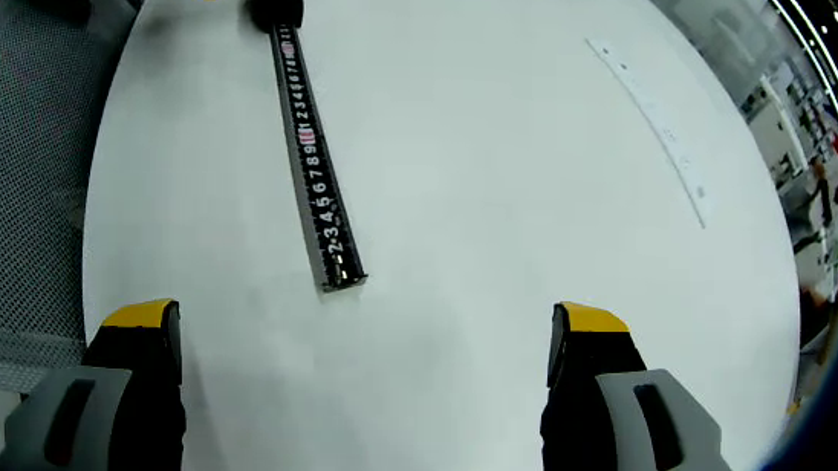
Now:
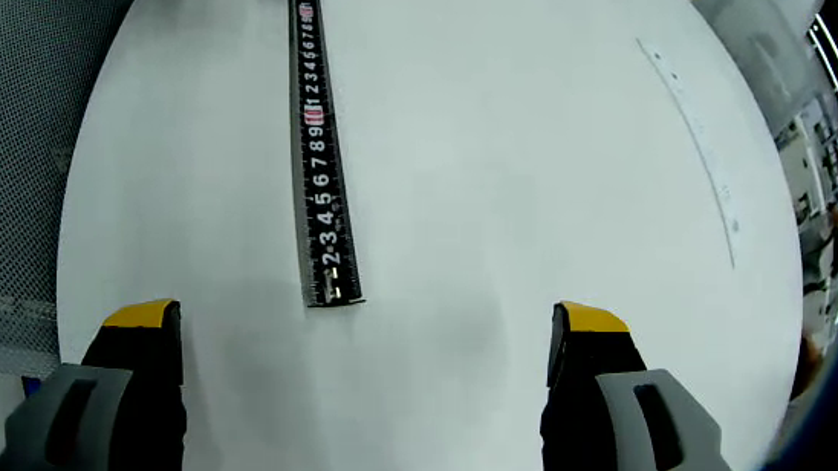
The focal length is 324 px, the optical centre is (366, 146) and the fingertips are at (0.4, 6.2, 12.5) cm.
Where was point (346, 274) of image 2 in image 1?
[349, 258]
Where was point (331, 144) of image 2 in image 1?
[324, 158]
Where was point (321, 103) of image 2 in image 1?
[312, 126]
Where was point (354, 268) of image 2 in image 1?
[355, 253]
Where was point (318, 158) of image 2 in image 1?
[315, 170]
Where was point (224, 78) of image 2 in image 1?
[221, 113]
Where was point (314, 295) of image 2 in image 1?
[326, 279]
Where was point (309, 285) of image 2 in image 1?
[320, 270]
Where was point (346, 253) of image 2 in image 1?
[347, 242]
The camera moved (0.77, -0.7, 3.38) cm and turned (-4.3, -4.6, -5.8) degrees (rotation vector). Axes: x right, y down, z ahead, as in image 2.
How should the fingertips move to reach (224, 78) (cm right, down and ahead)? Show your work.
Same point in image 1: (221, 113)
Lens distortion: small
With the camera's turn undone = (221, 113) rotated by (4.3, 4.6, 5.8) degrees = (255, 77)
Disparity in x = 255 - 224 = 31 px
Pixels from centre = 255 - 366 = -111 px
Depth = (focal length × move right - pixels from centre × move ahead) / disparity = (324 × 0.77 - (-111) × 3.38) / 31 = (249.48 - (-375.18)) / 31 = 624.66 / 31 = 20.2 cm
Right of the camera ≈ -9.6 cm
Down from the camera ≈ -4.6 cm
Offset = (right, down, depth) - fingertips = (-9.6, -4.6, 20.2) - (0.4, 6.2, 12.5) = (-10.0, -10.8, 7.7) cm
Between the fingers? no
